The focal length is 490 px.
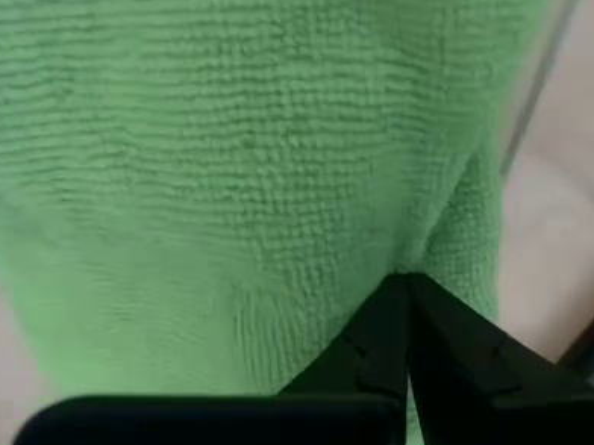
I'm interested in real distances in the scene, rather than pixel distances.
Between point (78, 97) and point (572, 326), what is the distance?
0.776 feet

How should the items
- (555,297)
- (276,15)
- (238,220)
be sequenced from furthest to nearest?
(555,297), (238,220), (276,15)

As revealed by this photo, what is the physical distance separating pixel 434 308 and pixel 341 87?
7.5cm

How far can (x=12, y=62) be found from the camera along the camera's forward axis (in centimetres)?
14.9

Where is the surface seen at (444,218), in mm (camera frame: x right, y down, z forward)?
(46, -1, 148)

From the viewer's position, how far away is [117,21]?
0.470 feet

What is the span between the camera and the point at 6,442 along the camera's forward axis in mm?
260

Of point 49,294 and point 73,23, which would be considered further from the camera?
point 49,294

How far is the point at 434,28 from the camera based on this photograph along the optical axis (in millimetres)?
130

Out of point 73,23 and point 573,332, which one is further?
point 573,332

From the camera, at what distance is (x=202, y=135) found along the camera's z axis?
0.149 meters

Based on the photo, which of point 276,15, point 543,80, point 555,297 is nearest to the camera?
point 276,15

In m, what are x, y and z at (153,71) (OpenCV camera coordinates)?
(-0.041, -0.043, 0.145)

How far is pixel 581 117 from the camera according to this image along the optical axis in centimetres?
18.4

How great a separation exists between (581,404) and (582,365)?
0.799ft

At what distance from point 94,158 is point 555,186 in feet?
0.580

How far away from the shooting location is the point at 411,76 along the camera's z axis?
0.135 meters

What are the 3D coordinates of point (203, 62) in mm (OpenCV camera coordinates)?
(-26, -45, 141)

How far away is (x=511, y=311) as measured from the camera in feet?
0.749

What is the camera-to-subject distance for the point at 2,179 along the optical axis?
16.7cm

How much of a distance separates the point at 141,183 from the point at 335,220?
63mm

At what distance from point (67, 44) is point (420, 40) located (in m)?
0.100
